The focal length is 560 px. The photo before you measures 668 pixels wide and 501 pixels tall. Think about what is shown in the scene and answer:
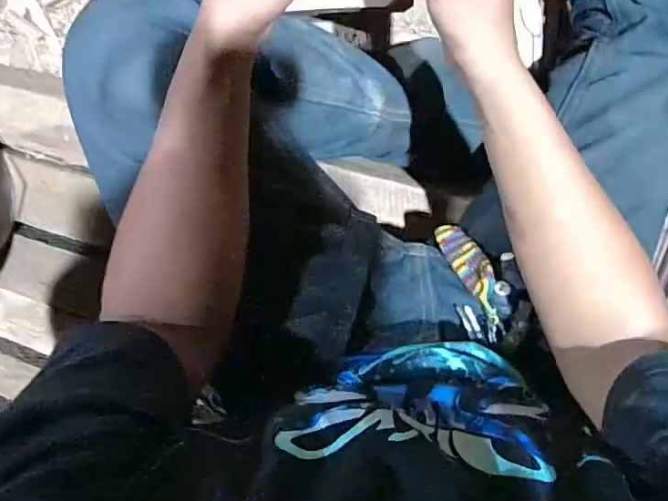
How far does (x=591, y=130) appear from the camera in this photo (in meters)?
0.460

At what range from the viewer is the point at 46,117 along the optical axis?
0.541 m

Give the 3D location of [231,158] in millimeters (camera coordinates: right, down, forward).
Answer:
(-69, -60, 365)

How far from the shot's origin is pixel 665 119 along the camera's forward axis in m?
0.460

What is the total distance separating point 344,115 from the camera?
1.711 feet

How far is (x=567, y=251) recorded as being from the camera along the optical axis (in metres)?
0.347

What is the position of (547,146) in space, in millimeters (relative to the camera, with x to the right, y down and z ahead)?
(137, -64, 335)

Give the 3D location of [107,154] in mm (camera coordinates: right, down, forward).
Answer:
(-179, -72, 409)

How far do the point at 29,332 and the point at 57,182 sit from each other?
0.212 meters

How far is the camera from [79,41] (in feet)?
1.264

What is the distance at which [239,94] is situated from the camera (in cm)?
36.1

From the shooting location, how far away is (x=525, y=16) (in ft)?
1.798

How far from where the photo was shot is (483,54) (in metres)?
0.320
